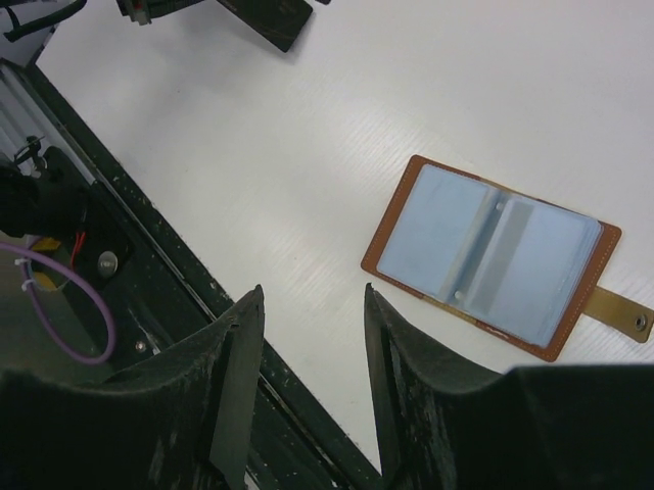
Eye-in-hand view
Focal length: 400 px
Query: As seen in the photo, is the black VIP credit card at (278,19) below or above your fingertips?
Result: Above.
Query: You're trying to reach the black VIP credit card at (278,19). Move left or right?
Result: Left.
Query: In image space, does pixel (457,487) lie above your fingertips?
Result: No.
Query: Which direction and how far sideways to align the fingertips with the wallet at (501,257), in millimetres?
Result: 132 mm to the right.
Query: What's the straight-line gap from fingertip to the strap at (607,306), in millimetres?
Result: 230 mm.
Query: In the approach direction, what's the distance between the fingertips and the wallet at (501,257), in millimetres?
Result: 100 mm.
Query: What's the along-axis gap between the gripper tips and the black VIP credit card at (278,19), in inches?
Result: 12.3 in.
